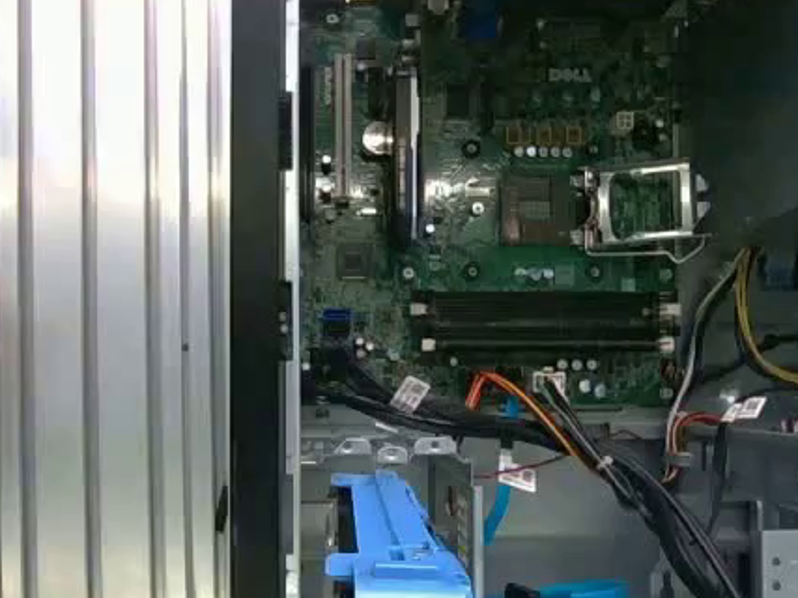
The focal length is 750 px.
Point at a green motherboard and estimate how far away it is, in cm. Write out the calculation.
Pixel: (552, 99)
Endpoints: (486, 367), (490, 35)
Size in the image = sqrt((490 - 486)**2 + (367 - 35)**2) = 332 px
Physical size ~ 20.4 cm
Depth = focal length * physical size / size in the image = 750 * 20.4 / 332 = 46.1 cm
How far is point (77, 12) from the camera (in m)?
0.465
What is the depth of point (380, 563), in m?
0.126
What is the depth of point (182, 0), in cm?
47.1
